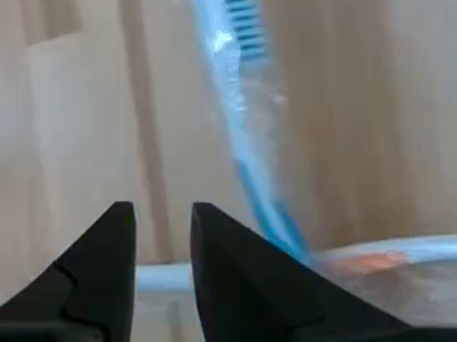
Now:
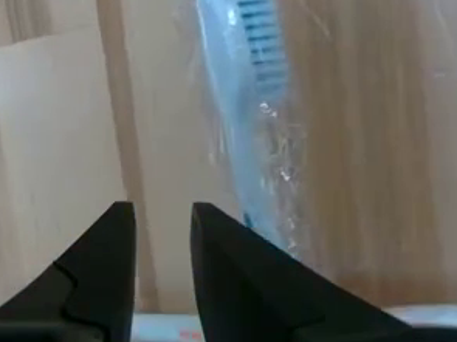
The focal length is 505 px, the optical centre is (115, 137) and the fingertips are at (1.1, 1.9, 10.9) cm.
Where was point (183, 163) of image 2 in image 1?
[199, 157]
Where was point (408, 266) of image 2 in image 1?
[385, 211]
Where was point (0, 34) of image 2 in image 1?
[37, 31]
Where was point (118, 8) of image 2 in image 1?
[135, 4]
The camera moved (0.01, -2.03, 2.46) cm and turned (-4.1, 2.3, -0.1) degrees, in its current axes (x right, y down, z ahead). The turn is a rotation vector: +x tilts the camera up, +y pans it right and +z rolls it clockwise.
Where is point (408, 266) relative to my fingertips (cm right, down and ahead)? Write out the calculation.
Same point in image 1: (385, 211)
Lens distortion: small
Corrected for the turn = (385, 211) rotated by (4.1, -2.3, 0.1) degrees = (357, 174)
Shift in y = 174 - 266 = -92 px
Pixels from centre = 174 - 137 = 37 px
Depth = (focal length * move down - pixels from centre * move ahead) / shift = (505 * (-2.03) - 37 * 2.46) / (-92) = (-1025.15 - 91.02) / (-92) = -1116.17 / (-92) = 12.1 cm
Right of the camera = (x - centre x) * depth / focal length = (408 - 115) * 12.1 / 505 = 7.0 cm
Down from the camera = (y - centre y) * depth / focal length = (266 - 137) * 12.1 / 505 = 3.1 cm
From the fingertips = (right, down, depth) - fingertips = (7.0, 3.1, 12.1) - (1.1, 1.9, 10.9) = (5.9, 1.2, 1.2) cm
Would the fingertips close on that exact spot? no
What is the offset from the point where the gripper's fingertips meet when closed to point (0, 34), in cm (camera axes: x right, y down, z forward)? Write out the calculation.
Same point in image 1: (37, 31)
Lens distortion: small
Corrected for the turn = (37, 31) rotated by (4.1, -2.3, 0.1) degrees = (15, -8)
Shift in y = -8 - 34 = -42 px
Pixels from centre = -8 - 137 = -145 px
Depth = (focal length * move down - pixels from centre * move ahead) / shift = (505 * (-2.03) - (-145) * 2.46) / (-42) = (-1025.15 - (-356.7)) / (-42) = -668.45 / (-42) = 15.9 cm
Right of the camera = (x - centre x) * depth / focal length = (0 - 115) * 15.9 / 505 = -3.6 cm
Down from the camera = (y - centre y) * depth / focal length = (34 - 137) * 15.9 / 505 = -3.2 cm
From the fingertips = (right, down, depth) - fingertips = (-3.6, -3.2, 15.9) - (1.1, 1.9, 10.9) = (-4.7, -5.1, 5.0) cm
Would the fingertips close on that exact spot? no
